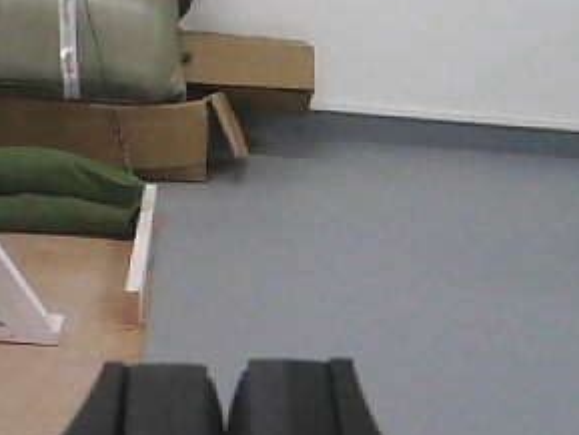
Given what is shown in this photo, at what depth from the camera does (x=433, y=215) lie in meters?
2.90

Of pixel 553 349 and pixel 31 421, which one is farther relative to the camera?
pixel 553 349

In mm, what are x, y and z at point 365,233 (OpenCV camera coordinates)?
(206, 43, 2712)

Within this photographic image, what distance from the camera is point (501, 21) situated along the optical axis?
3401 millimetres

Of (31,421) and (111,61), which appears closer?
(31,421)

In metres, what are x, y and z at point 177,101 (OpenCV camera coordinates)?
(-0.325, -0.337, 2.844)

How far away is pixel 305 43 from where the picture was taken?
321.1 centimetres

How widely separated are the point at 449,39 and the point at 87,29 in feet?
4.27

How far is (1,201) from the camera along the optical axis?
2.41 meters

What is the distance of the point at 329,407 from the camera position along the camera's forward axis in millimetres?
110

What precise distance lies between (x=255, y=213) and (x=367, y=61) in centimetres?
90.8

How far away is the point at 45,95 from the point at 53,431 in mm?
1338

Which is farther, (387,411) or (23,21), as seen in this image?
(23,21)

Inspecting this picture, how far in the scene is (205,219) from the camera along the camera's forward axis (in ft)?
8.82

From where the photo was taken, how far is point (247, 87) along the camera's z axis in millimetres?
3095

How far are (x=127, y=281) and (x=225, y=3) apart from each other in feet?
4.53

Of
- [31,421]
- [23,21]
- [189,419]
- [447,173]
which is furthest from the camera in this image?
[447,173]

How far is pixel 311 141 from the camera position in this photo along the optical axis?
3488 millimetres

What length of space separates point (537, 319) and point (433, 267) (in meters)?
0.32

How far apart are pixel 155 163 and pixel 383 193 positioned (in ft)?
2.29

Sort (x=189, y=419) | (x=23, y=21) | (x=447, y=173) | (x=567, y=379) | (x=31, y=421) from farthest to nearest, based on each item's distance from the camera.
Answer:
1. (x=447, y=173)
2. (x=23, y=21)
3. (x=567, y=379)
4. (x=31, y=421)
5. (x=189, y=419)

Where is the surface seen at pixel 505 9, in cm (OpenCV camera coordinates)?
(72.8, -70.5, 338.3)

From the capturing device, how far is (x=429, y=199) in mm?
3034
